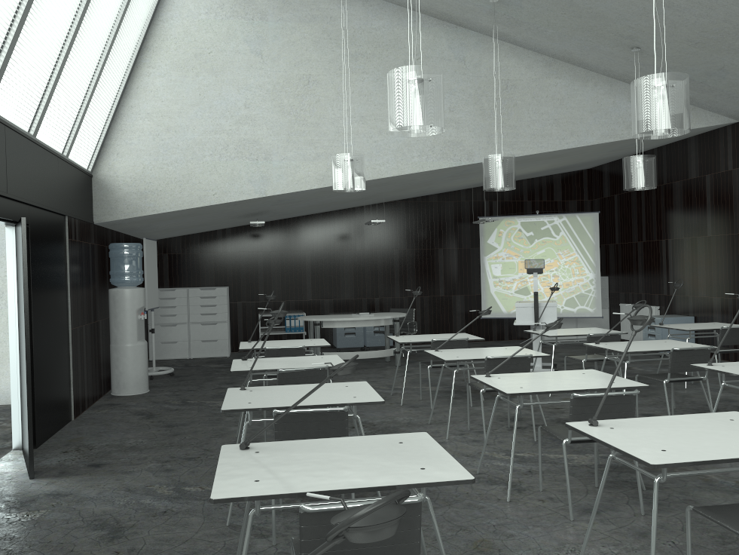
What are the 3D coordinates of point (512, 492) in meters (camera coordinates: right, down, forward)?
(0.88, 1.33, 4.13)

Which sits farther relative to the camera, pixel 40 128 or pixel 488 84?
pixel 488 84

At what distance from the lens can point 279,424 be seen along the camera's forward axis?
134 inches

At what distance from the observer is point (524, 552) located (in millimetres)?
3286

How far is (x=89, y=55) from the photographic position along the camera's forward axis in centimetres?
625

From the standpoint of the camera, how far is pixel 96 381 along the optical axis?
7.43 metres

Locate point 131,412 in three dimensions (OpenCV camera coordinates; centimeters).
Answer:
(-242, 137, 678)

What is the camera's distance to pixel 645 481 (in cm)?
428

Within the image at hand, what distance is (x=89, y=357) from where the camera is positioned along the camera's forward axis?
23.4ft

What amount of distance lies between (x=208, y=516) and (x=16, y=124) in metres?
3.45

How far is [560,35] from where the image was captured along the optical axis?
7896 mm

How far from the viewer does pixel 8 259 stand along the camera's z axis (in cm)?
536

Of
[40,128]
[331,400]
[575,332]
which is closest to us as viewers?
[331,400]

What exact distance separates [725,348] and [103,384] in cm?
712

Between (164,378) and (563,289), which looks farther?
(563,289)

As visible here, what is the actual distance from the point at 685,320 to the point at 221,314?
7.25 metres

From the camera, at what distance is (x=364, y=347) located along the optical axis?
39.7ft

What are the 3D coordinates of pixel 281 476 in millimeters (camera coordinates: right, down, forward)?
(-317, 717, 2407)

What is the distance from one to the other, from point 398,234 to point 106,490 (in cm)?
847

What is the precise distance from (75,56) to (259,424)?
367 centimetres

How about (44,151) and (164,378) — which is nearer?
(44,151)

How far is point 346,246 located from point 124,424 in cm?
639

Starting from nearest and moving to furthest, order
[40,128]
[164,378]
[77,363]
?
[40,128] → [77,363] → [164,378]
